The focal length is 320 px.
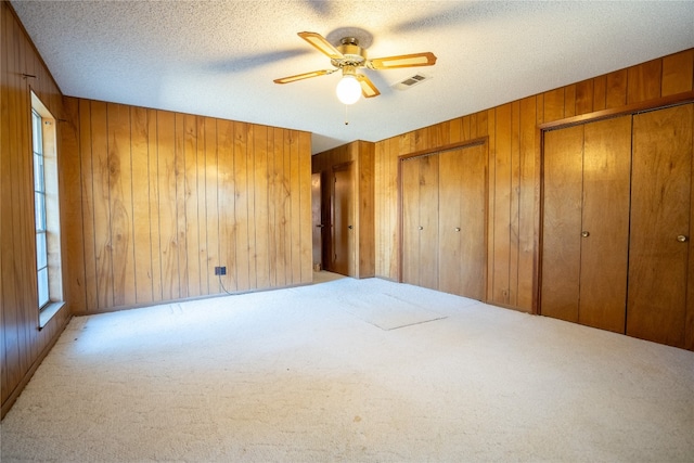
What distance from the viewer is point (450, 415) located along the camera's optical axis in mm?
1729

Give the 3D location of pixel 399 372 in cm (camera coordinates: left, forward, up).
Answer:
(-36, 219, -96)

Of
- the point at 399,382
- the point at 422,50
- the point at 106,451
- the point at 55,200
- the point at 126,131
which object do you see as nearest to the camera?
the point at 106,451

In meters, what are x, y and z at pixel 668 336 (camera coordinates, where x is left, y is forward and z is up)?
(-2.65, 2.66, -0.87)

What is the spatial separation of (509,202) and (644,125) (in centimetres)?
132

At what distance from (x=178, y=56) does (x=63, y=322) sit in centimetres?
269

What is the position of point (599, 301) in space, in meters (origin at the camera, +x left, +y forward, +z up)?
(-2.41, 3.08, -0.67)

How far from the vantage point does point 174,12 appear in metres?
2.04

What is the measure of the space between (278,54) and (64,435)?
270 cm

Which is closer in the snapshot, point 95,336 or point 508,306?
point 95,336

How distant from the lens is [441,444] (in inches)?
59.7

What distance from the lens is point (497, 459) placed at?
1.42m

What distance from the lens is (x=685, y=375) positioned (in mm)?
2141

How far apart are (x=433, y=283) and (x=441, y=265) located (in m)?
0.33

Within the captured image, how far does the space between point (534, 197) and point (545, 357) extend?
1.79 meters

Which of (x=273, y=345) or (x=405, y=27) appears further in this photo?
(x=273, y=345)

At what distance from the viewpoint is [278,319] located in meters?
3.38

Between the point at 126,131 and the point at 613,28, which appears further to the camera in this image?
the point at 126,131

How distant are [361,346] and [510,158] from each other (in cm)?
274

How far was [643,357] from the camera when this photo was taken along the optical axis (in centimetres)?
243

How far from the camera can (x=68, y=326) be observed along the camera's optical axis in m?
3.14

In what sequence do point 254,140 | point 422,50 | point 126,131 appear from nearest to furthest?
point 422,50
point 126,131
point 254,140

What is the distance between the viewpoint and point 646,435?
5.17ft
